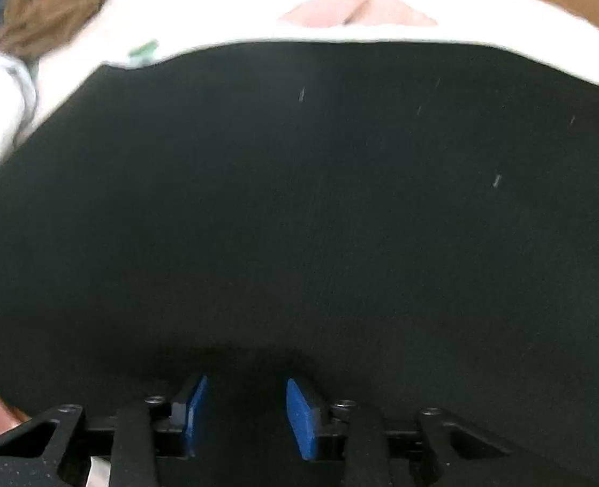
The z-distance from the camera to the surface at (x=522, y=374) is 170 millimeters.
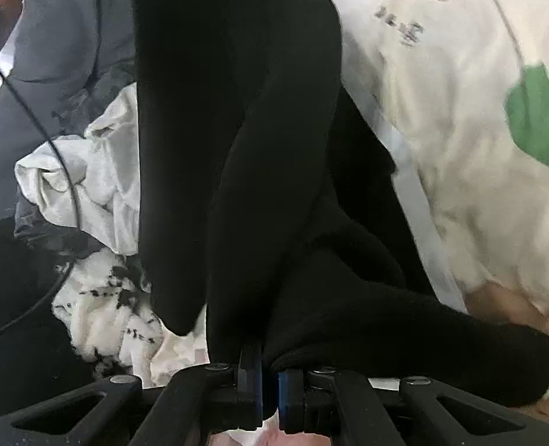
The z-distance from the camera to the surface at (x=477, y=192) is 262 millimeters.
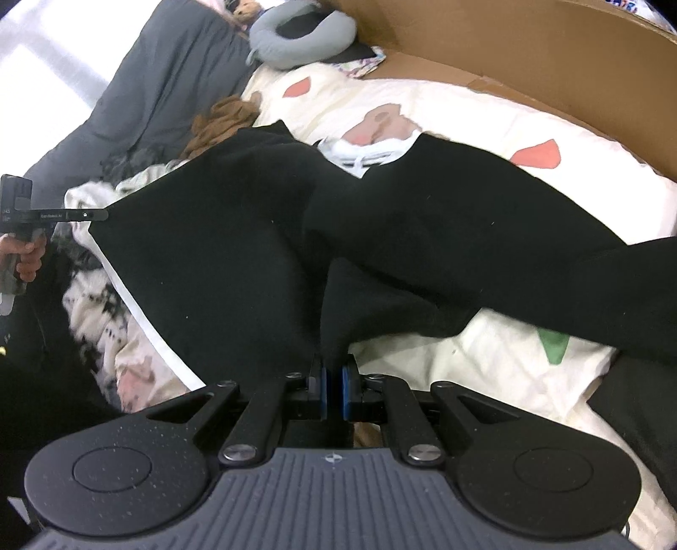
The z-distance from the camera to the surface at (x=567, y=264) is 248 millimeters.
